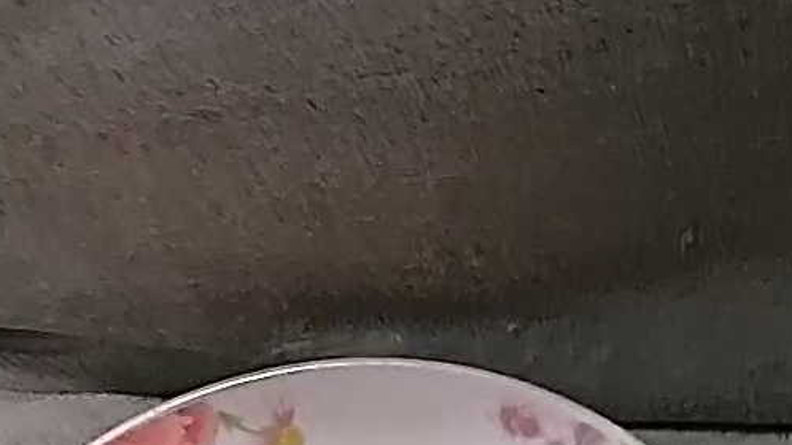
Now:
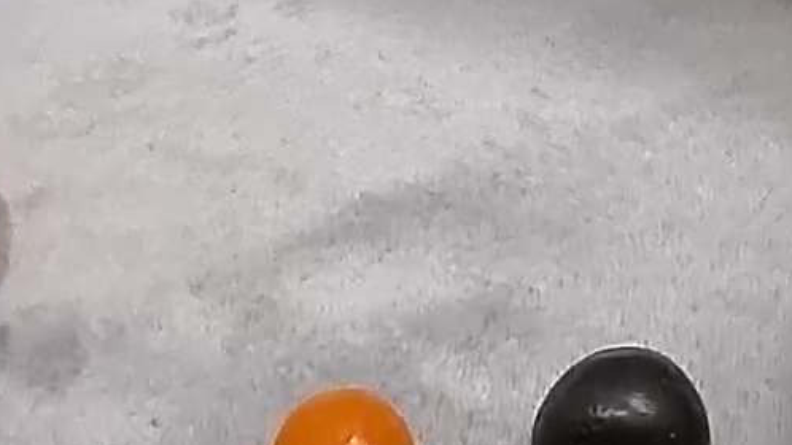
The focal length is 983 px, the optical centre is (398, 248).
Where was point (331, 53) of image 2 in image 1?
out of view
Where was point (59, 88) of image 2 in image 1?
out of view
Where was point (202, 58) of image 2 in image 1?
out of view
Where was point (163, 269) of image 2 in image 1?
out of view
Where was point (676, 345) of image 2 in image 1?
out of view
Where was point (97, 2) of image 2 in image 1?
out of view
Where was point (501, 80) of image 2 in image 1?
out of view
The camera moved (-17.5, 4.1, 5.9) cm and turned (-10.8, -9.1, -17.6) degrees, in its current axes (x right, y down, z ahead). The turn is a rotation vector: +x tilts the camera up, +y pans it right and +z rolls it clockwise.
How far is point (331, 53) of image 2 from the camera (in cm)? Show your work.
In image 1: out of view, so can't triangulate
Estimated depth ≈ 23.0 cm
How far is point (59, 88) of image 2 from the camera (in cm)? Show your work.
In image 1: out of view, so can't triangulate
Estimated depth ≈ 24.2 cm
